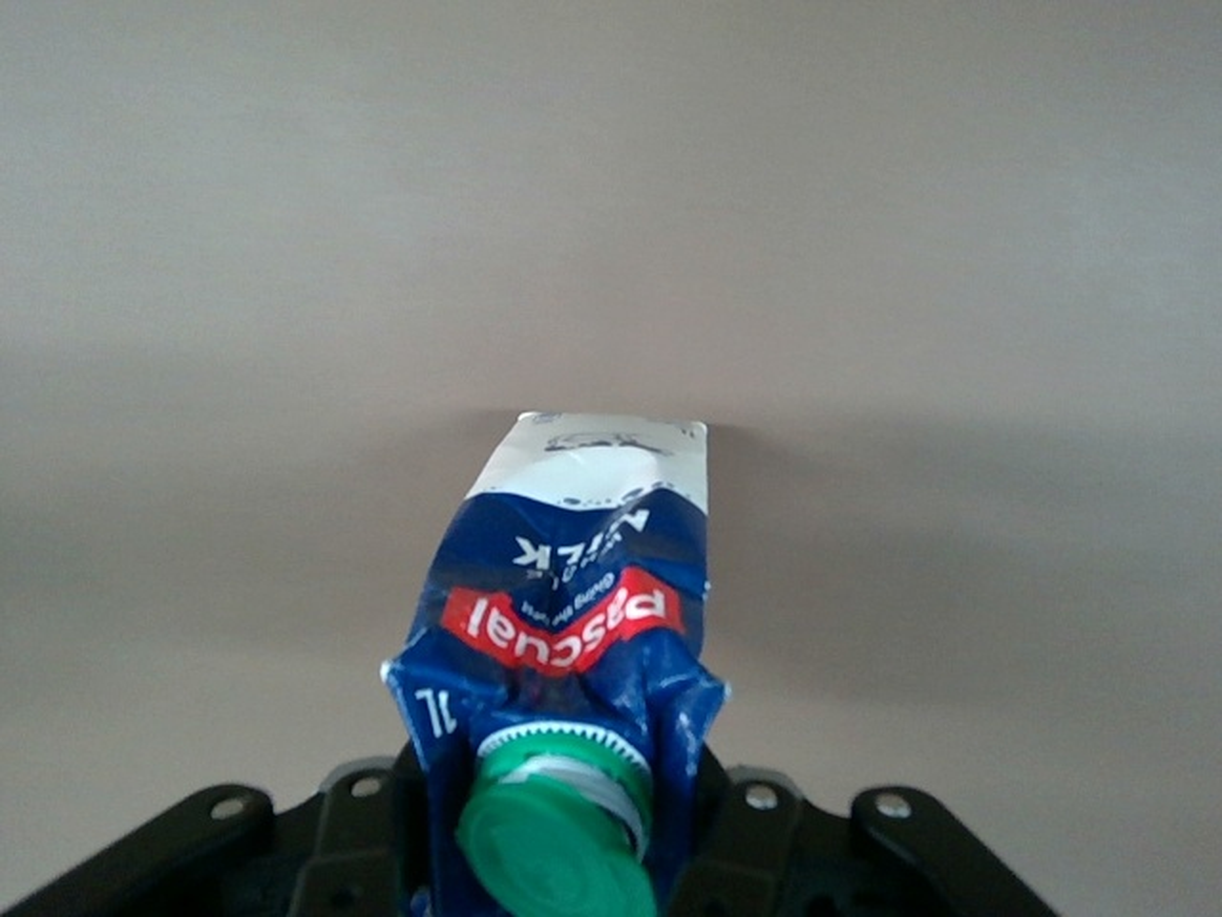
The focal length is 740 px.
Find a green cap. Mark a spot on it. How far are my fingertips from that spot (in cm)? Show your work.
Where the fingertips would meet: at (567, 730), depth ≈ 16.4 cm
Green cap: at (545, 849), depth ≈ 11.3 cm
Forward = object depth − fingertip depth = 11.3 − 16.4 = -5.1 cm
Right of the fingertips ≈ 0.0 cm
Down from the fingertips ≈ 0.0 cm
Total distance = √(forward² + right² + down²) = √((-5.1)² + 0.0² + 0.0²) = 5.1 cm
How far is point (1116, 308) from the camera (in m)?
0.316
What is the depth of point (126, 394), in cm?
34.1
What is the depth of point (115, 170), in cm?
31.8
